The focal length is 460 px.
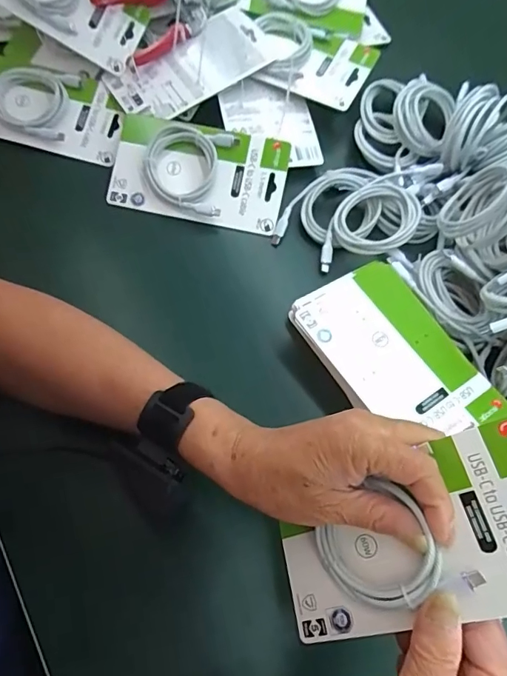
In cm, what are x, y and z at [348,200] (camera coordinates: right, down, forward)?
(9.5, -13.6, 49.7)

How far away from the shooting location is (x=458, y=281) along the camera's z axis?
0.480 metres

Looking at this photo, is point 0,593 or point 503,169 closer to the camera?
point 0,593

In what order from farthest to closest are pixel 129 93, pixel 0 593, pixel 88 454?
1. pixel 129 93
2. pixel 88 454
3. pixel 0 593

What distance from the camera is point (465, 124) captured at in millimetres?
488

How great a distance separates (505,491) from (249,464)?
0.146 metres

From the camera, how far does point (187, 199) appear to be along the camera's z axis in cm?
49.4

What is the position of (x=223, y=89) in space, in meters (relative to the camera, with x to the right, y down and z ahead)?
(-0.034, -0.266, 0.539)

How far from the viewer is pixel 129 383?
1.067 feet

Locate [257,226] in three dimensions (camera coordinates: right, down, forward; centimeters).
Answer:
(0.3, -11.3, 50.3)

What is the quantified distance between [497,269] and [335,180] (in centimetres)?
18.4

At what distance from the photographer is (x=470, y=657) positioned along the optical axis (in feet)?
0.771

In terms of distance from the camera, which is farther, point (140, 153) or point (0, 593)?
point (140, 153)

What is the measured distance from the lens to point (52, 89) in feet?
1.746

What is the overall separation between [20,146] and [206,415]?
0.404 metres

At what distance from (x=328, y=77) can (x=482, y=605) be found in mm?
539

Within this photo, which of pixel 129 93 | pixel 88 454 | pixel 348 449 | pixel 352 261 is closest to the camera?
pixel 348 449

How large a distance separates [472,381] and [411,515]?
187 mm

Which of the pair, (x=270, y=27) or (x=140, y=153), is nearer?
(x=140, y=153)

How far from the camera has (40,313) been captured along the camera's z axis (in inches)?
13.52

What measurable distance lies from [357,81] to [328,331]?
31.1 cm

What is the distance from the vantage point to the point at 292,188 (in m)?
0.511

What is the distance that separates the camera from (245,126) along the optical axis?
53.3 centimetres
